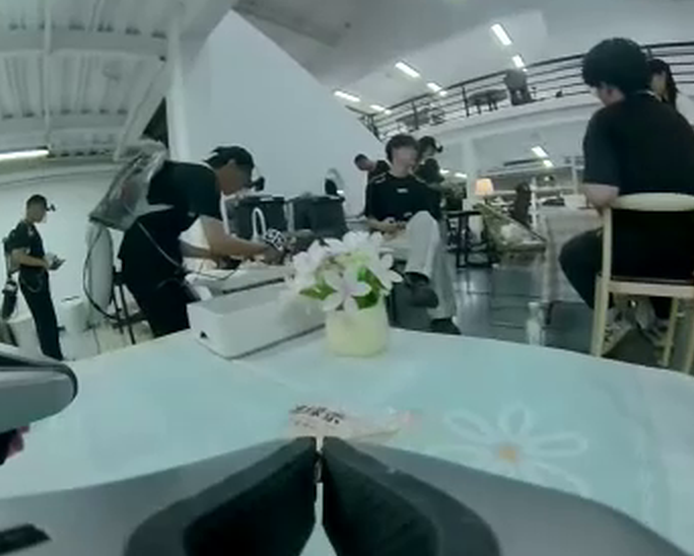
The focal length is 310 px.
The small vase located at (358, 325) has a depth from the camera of 464 millimetres.
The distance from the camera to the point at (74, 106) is 2530 millimetres.
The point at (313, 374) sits 417 millimetres from the camera.
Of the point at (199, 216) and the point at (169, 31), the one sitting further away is the point at (169, 31).
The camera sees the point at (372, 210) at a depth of 2199 millimetres.
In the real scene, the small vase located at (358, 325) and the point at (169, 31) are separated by 2943 millimetres, point to point.
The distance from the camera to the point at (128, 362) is 492 millimetres.
